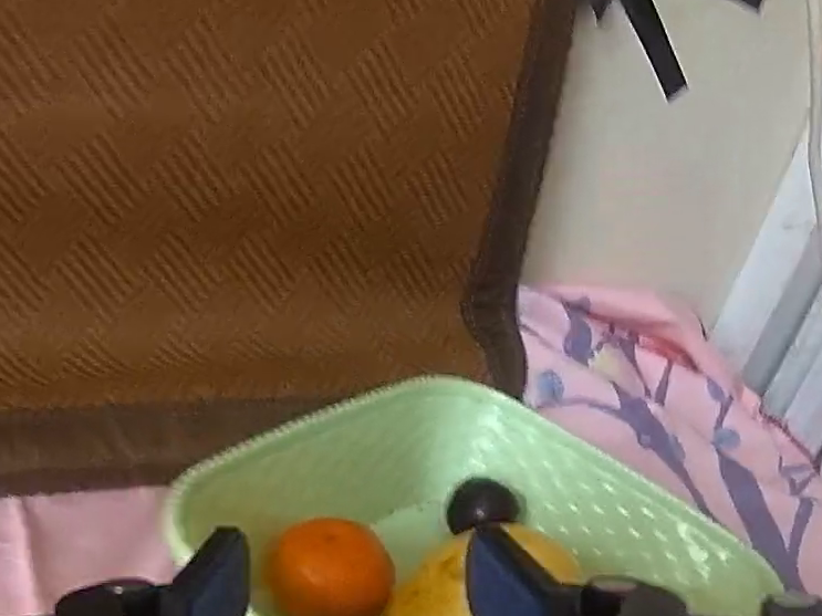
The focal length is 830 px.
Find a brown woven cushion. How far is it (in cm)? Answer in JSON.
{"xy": [149, 0], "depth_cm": 29.8}
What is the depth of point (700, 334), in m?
0.532
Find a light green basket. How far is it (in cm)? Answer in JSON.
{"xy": [383, 460], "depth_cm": 32.0}
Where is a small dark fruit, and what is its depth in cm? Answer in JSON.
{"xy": [481, 500], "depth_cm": 31.6}
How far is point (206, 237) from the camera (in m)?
0.363
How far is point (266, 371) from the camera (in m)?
0.381
